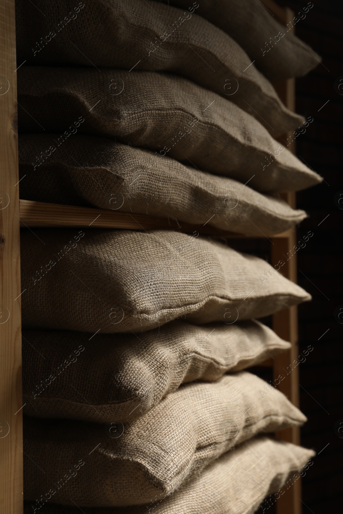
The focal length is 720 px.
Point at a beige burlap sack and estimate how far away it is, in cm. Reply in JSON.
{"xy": [157, 122], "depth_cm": 136.5}
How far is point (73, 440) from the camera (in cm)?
129.3
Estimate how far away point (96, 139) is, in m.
1.306
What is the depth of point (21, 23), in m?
1.287
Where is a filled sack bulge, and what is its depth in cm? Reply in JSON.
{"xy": [142, 281], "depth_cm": 124.6}
